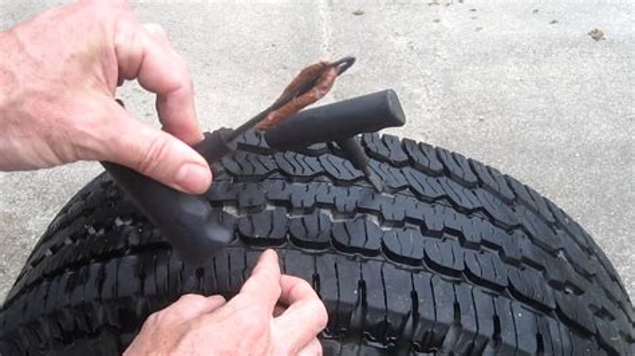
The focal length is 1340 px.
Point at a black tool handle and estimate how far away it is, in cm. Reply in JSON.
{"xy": [338, 121], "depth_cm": 86.9}
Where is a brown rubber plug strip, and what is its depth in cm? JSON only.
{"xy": [304, 98], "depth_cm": 80.4}
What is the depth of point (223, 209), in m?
0.935
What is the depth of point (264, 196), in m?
0.939
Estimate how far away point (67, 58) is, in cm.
83.2
